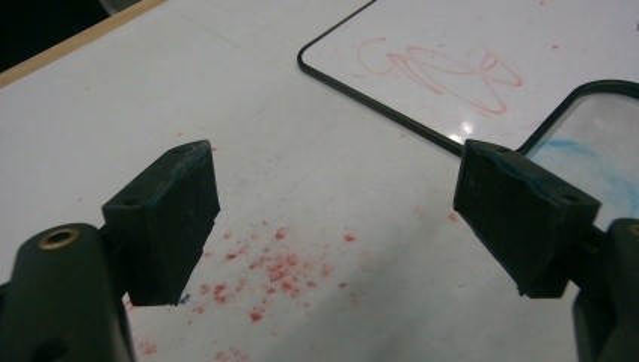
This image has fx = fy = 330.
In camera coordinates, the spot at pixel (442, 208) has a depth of 145 mm.
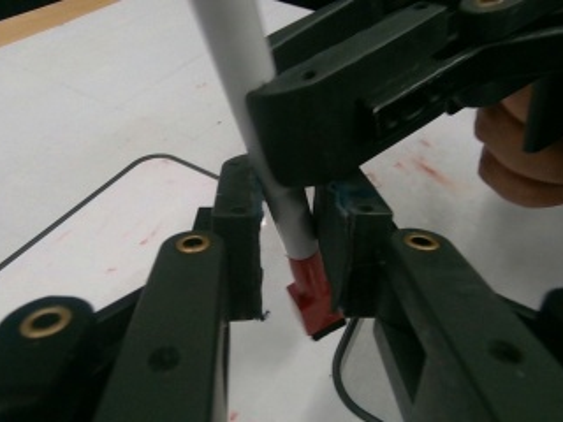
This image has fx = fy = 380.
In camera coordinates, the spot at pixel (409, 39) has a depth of 71 mm.
